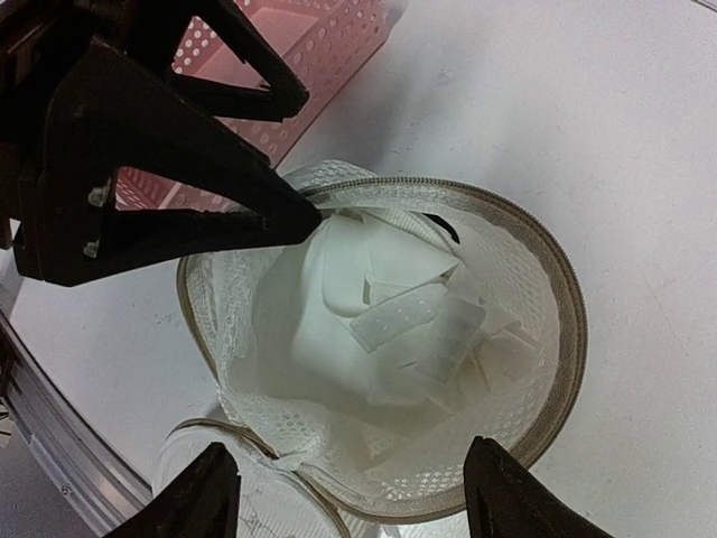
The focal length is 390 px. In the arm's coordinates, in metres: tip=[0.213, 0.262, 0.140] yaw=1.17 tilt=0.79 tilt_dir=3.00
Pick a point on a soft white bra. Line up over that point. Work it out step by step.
Soft white bra: at (374, 318)
Spot straight below the gripper: (399, 427)
Gap right in the picture: about -0.006 m
Gap up in the picture: about 0.051 m
Picture right, in the arm's axes = (cos(yaw), sin(yaw)) = (cos(1.17), sin(1.17)) = (0.390, 0.921)
Picture up, in the arm's axes = (-sin(yaw), cos(yaw)) = (-0.921, 0.390)
Move = gap right * picture right + gap up * picture up = -0.006 * (0.390, 0.921) + 0.051 * (-0.921, 0.390) = (-0.049, 0.014) m
New position = tip + move = (0.213, 0.262) + (-0.049, 0.014) = (0.164, 0.276) m
Distance to move = sqrt((-0.049)^2 + 0.014^2) = 0.051 m
Lined up to begin with (within 0.02 m)? 0.051 >= 0.02, so no
